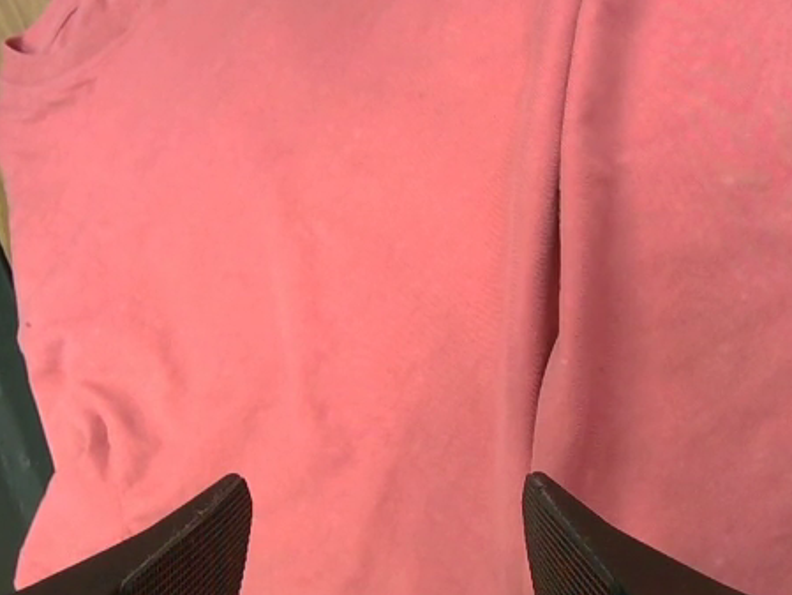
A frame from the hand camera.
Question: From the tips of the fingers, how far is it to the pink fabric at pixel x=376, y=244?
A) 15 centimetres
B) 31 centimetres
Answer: A)

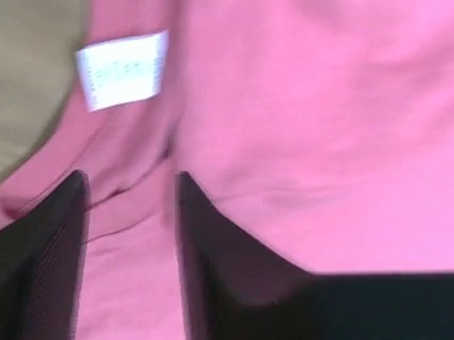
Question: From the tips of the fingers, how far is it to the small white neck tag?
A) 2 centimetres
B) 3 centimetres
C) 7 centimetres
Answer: C)

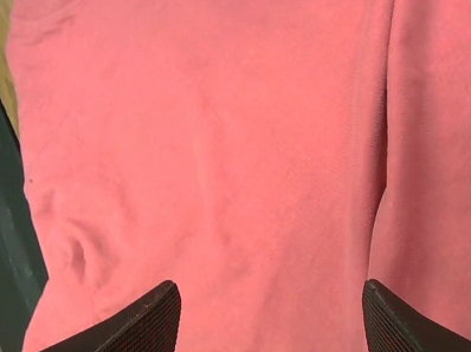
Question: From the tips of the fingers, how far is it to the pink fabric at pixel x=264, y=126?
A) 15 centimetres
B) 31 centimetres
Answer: A)

